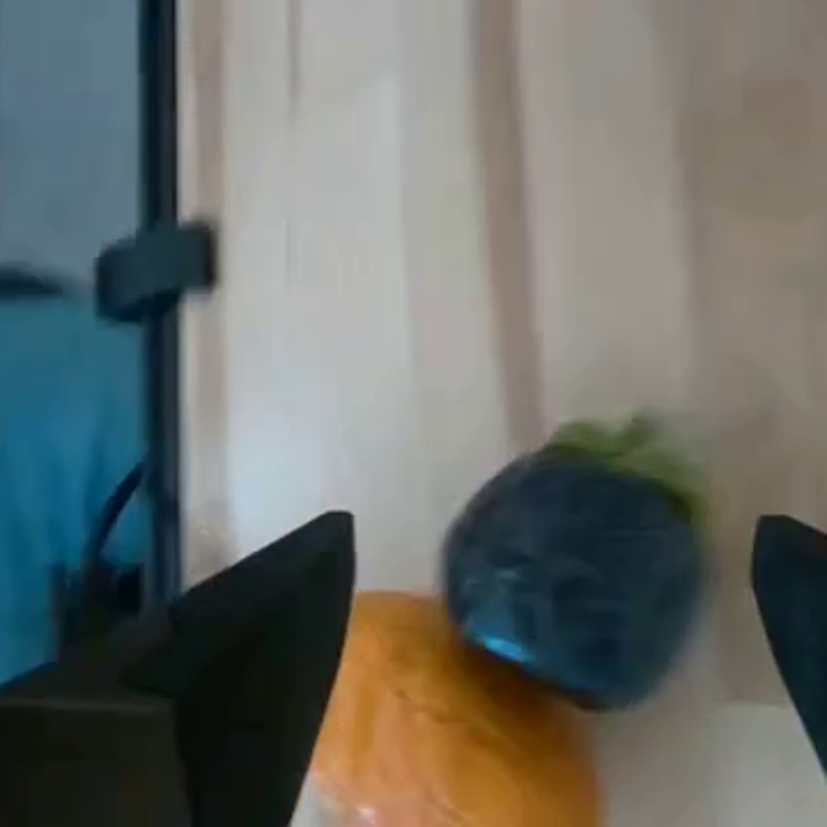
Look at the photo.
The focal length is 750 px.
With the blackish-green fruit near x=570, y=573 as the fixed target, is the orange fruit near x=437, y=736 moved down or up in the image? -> up
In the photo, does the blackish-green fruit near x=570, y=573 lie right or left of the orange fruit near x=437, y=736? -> right
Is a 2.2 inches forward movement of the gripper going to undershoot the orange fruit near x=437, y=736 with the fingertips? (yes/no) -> no
